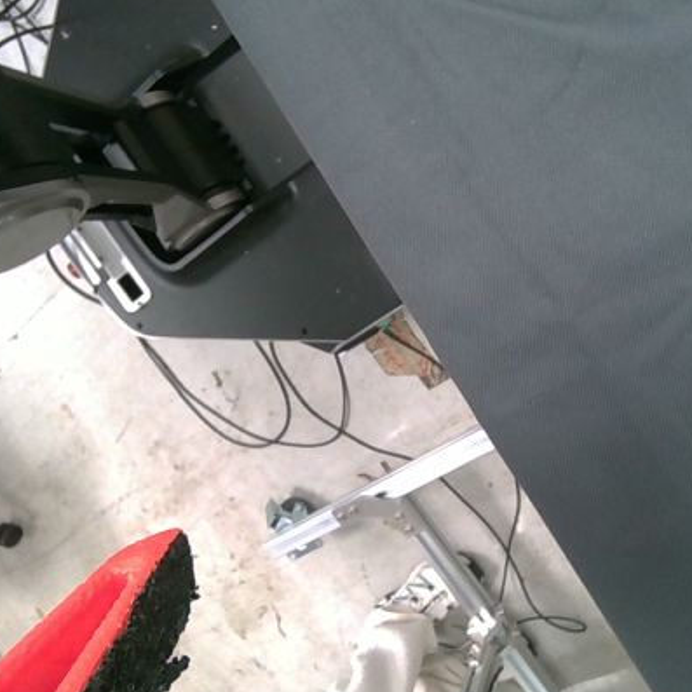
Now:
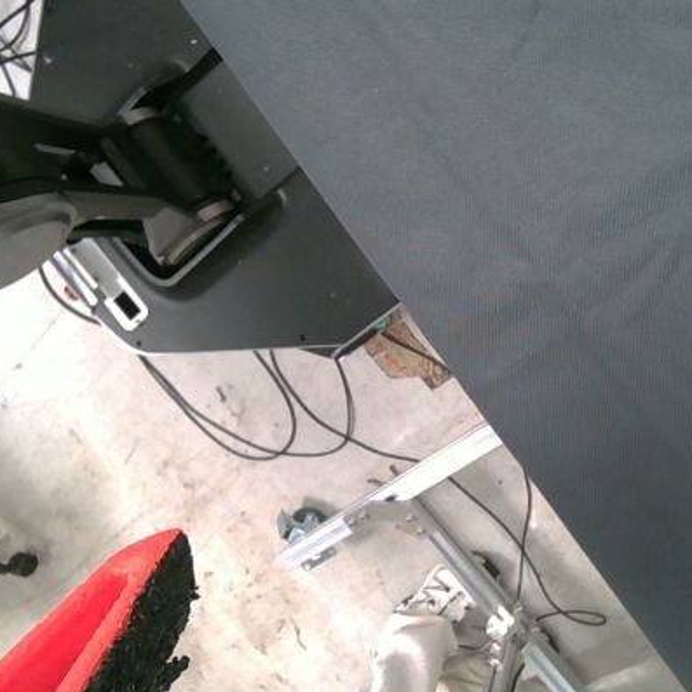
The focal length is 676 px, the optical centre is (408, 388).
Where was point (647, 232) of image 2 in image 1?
[673, 283]
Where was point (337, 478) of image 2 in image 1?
[328, 470]
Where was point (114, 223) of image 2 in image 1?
[124, 208]
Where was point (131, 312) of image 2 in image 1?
[133, 294]
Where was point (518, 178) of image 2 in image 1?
[549, 220]
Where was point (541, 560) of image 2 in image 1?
[525, 564]
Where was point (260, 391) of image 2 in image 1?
[257, 379]
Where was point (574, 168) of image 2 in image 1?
[605, 215]
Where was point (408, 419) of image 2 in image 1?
[403, 416]
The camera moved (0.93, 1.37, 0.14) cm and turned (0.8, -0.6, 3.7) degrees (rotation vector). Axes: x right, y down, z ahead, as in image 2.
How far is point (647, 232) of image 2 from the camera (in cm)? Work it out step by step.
Match in image 1: (673, 283)
Lens distortion: small
Corrected for the turn = (673, 283) rotated by (-0.8, 0.6, -3.7) degrees = (674, 275)
Shift in y = 275 − 232 = 43 px
Pixels from centre = 275 − 388 = -113 px
Depth = (focal length × move down − pixels from centre × move ahead) / shift = (676 × 1.37 − (-113) × 0.14) / 43 = (926.12 − (-15.82)) / 43 = 941.94 / 43 = 21.9 cm
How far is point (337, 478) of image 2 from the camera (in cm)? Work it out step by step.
Match in image 1: (328, 470)
Lens distortion: small
Corrected for the turn = (328, 470) rotated by (-0.8, 0.6, -3.7) degrees = (341, 484)
Shift in y = 484 − 478 = 6 px, too small to triangulate
Depth ≈ 148.9 cm
